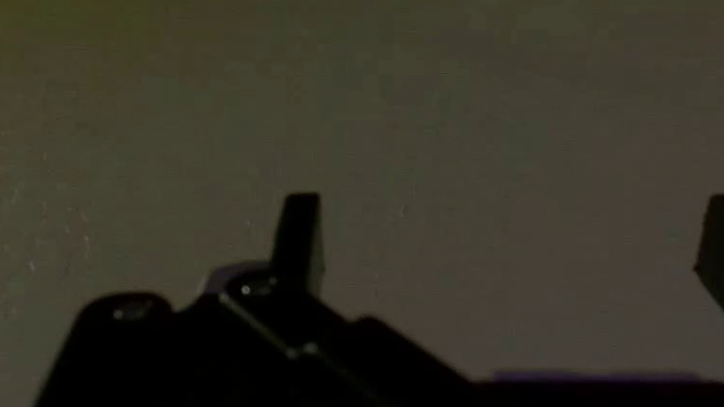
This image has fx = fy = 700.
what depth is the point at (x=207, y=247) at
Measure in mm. About 438 mm.
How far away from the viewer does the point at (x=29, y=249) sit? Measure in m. About 0.456 m.
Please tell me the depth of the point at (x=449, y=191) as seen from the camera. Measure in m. About 0.450 m.
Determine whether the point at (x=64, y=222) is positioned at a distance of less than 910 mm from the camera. Yes.
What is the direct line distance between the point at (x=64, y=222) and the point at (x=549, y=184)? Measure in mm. About 316 mm.
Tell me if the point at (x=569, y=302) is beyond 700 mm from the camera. No.
